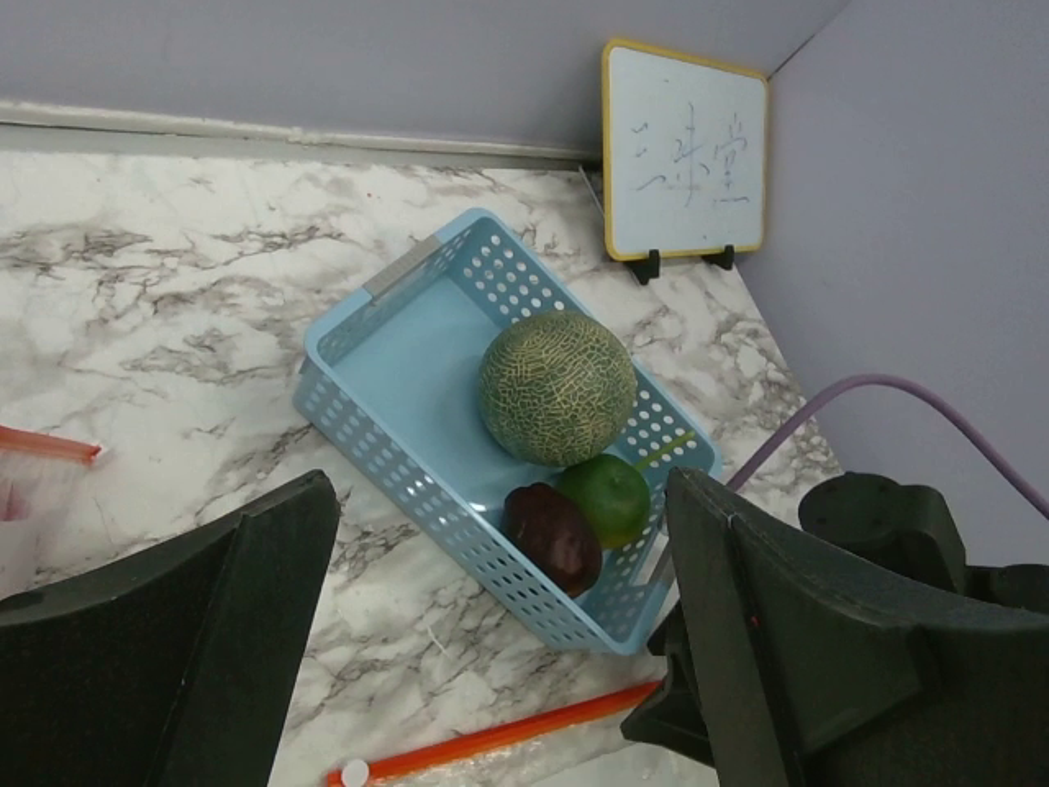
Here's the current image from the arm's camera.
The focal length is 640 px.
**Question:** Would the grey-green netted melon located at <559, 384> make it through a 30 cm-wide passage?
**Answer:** yes

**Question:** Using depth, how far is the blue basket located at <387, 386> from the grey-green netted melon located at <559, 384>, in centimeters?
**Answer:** ~14.0 cm

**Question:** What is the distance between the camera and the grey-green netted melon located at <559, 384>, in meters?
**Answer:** ~0.440 m

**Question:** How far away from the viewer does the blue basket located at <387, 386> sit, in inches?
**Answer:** ~19.4 in

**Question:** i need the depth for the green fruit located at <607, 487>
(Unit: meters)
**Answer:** ~0.494 m

